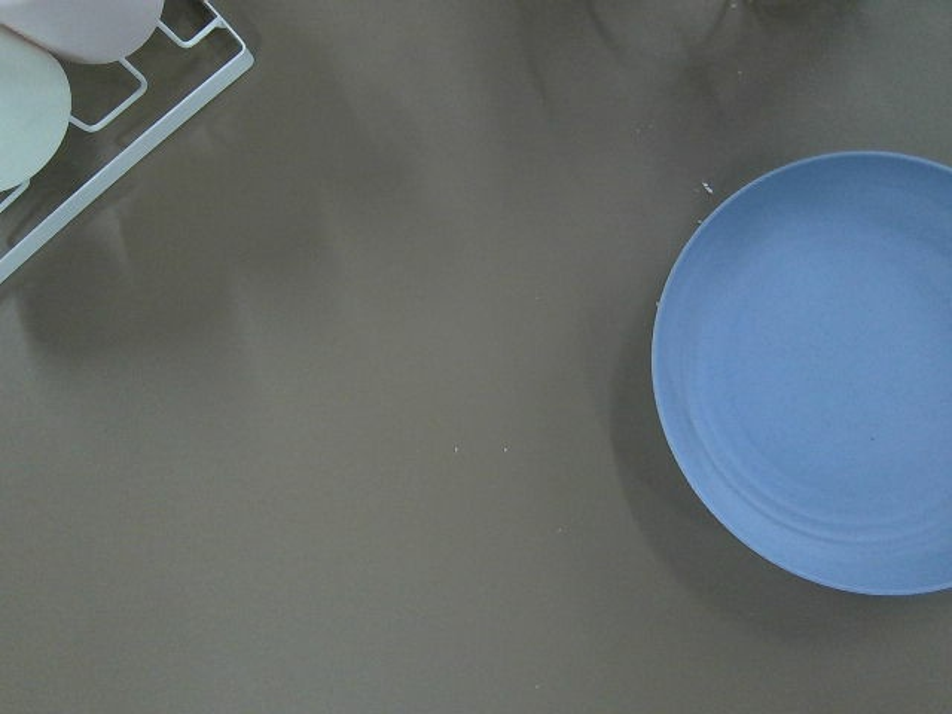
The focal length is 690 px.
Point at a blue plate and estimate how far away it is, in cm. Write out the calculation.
Pixel: (801, 350)
Endpoints: (802, 161), (802, 576)
Apparent size = 576 - 161 = 415 px
Physical size ≈ 21.5 cm
Depth = focal length · physical size / apparent size = 690 · 21.5 / 415 = 35.7 cm
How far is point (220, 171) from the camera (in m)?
0.403
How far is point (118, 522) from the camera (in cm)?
38.2
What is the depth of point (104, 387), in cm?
39.1
